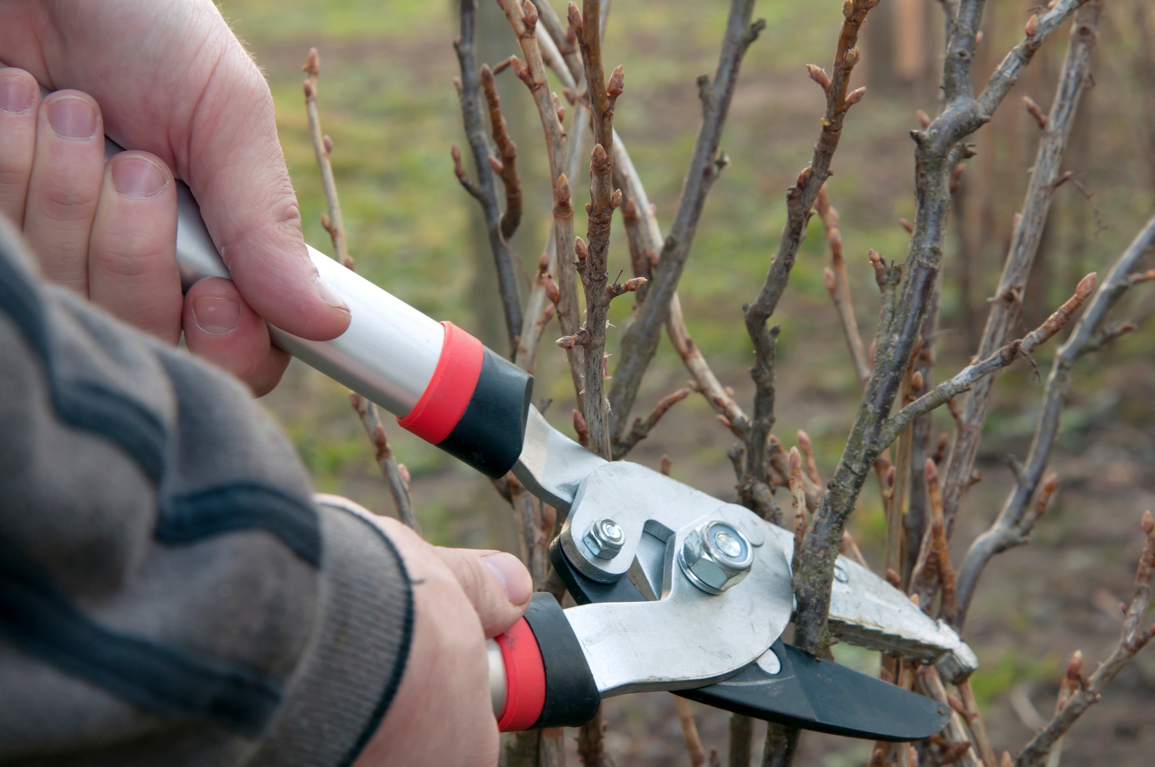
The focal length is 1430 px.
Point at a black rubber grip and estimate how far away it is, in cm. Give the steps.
Pixel: (561, 666)
Opposite edges: (543, 591), (576, 725)
Apparent size = sqrt((576 - 543)^2 + (725 - 591)^2) = 138 px
Physical size ≈ 3.5 cm
Distance from the camera = focal length * physical size / apparent size = 1430 * 3.5 / 138 = 36.3 cm
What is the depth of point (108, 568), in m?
0.271
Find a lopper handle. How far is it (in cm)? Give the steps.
Pixel: (394, 358)
Opposite edges: (106, 146), (522, 438)
Apparent size = sqrt((522 - 106)^2 + (438 - 146)^2) = 508 px
Physical size ≈ 14.2 cm
Distance from the camera = focal length * physical size / apparent size = 1430 * 14.2 / 508 = 40.0 cm
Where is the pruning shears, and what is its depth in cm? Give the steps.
Pixel: (620, 543)
Opposite edges: (107, 148), (918, 737)
Apparent size = sqrt((918 - 107)^2 + (737 - 148)^2) = 1002 px
Physical size ≈ 27.9 cm
Distance from the camera = focal length * physical size / apparent size = 1430 * 27.9 / 1002 = 39.8 cm
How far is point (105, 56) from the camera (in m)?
0.452
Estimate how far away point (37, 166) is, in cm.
42.3
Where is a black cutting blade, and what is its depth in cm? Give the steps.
Pixel: (792, 682)
Opposite edges: (550, 558), (938, 731)
Apparent size = sqrt((938 - 550)^2 + (731 - 558)^2) = 425 px
Physical size ≈ 11.6 cm
Distance from the camera = focal length * physical size / apparent size = 1430 * 11.6 / 425 = 39.0 cm
